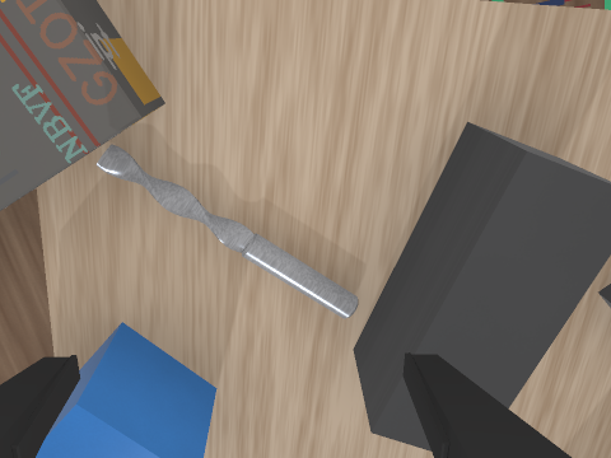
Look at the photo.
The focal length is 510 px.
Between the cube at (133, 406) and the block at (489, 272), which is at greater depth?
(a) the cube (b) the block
(a)
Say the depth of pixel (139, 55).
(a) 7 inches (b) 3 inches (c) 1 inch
(a)
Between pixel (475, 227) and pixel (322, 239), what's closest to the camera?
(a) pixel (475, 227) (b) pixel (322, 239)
(a)
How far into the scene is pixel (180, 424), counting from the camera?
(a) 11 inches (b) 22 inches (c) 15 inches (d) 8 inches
(d)
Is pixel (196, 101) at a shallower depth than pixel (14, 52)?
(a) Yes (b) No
(b)
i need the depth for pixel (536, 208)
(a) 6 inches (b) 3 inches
(a)
